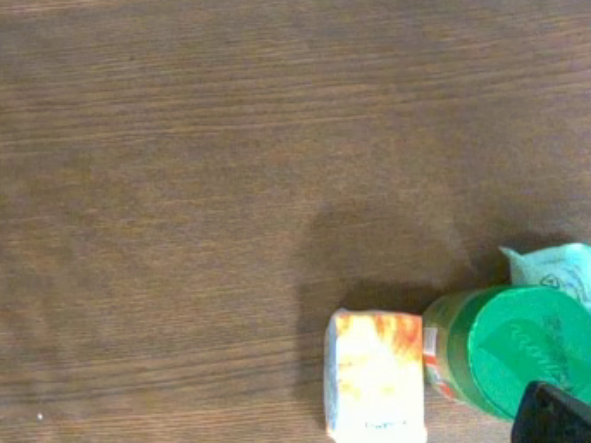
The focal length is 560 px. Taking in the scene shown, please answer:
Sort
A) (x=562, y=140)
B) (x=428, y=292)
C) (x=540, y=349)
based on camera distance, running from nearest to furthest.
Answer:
(x=540, y=349) → (x=428, y=292) → (x=562, y=140)

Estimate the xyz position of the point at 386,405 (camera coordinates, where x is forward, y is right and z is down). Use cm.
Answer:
(32.7, 5.0, 10.5)

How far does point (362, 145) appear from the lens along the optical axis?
15.18 inches

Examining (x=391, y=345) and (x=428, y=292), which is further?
(x=428, y=292)

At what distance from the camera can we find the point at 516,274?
35.9 cm

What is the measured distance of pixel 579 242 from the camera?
15.26 inches

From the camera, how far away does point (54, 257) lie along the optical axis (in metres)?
0.35

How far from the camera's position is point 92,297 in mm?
348

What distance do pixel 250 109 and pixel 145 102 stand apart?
0.238 feet

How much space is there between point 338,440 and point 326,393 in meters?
0.03

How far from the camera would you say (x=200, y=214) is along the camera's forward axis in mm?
366

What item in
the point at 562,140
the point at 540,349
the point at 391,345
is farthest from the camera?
the point at 562,140

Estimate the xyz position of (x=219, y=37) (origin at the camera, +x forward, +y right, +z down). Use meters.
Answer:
(0.391, -0.054, -0.129)

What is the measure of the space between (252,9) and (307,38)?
0.146 ft

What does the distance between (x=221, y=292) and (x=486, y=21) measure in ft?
0.85

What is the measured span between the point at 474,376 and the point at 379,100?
7.66 inches

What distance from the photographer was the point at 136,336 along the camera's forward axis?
0.35m

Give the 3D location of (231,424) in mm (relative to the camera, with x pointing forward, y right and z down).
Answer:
(343, -40, 126)

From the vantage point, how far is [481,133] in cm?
39.5

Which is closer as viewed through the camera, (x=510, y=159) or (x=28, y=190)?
(x=28, y=190)

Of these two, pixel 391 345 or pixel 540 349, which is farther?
pixel 391 345

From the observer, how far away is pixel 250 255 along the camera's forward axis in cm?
36.4

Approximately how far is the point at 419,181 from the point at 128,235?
0.19 metres
